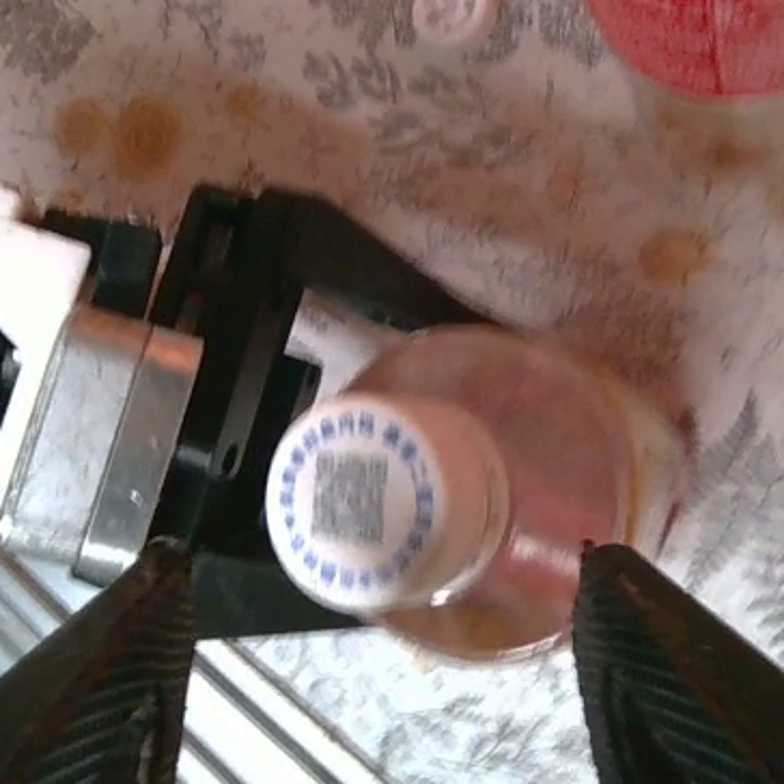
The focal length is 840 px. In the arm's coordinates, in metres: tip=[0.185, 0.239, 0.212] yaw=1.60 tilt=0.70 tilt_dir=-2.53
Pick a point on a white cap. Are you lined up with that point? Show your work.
White cap: at (386, 507)
Where the gripper would land if it went straight down: (440, 561)
Offset right in the image ≈ -0.007 m
Offset up in the image ≈ 0.006 m
Image right, in the arm's axes = (cos(yaw), sin(yaw)) = (cos(1.60), sin(1.60)) = (-0.029, 1.000)
Image up, in the arm's axes = (-sin(yaw), cos(yaw)) = (-1.000, -0.029)
Move = offset right · image right + offset up · image up = -0.007 · (-0.029, 1.000) + 0.006 · (-1.000, -0.029) = (-0.006, -0.007) m
New position = tip + move = (0.185, 0.239) + (-0.006, -0.007) = (0.179, 0.232) m
Distance to move = √((-0.006)² + (-0.007)²) = 0.009 m
Lined up (within 0.02 m)? 0.009 < 0.02, so yes
